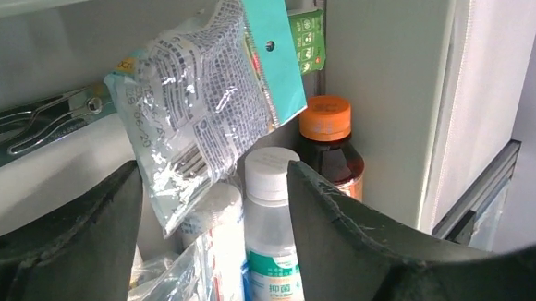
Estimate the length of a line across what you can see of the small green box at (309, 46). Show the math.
Real size ≈ 3.1 cm
Opposite edges: (305, 12), (313, 71)
Size in the image = √((313 - 305)² + (71 - 12)²) = 60 px
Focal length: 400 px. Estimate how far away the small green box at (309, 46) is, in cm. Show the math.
Depth = focal length × real size / size in the image = 400 × 3.1 / 60 = 20.7 cm
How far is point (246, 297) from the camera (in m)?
0.209
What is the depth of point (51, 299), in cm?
6.8
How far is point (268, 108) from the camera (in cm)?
16.4
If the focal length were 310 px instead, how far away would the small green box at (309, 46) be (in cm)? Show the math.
Depth = focal length × real size / size in the image = 310 × 3.1 / 60 = 16.0 cm
